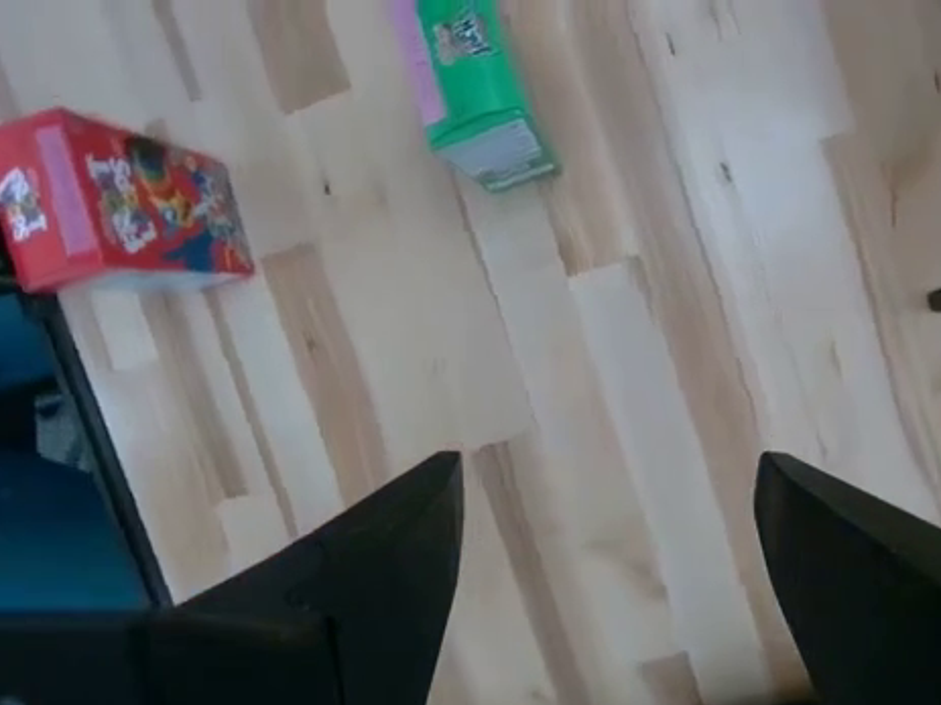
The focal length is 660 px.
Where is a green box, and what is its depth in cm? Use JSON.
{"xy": [478, 120], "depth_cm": 25.9}
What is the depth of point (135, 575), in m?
0.440
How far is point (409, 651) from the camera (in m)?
0.078
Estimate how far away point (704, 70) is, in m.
0.361
